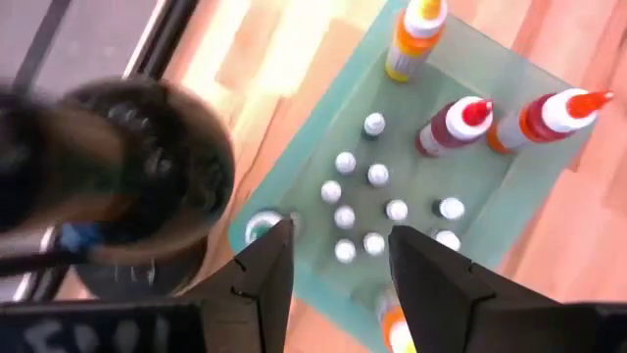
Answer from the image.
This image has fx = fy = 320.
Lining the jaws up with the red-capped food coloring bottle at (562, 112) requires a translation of 6.0 inches right and 1.0 inches up.
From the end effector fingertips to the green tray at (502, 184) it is 10.0 inches.
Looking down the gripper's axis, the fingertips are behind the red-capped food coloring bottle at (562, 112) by 4.5 inches.
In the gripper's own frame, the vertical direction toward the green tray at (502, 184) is down.
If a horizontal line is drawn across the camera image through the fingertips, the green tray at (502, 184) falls above it.
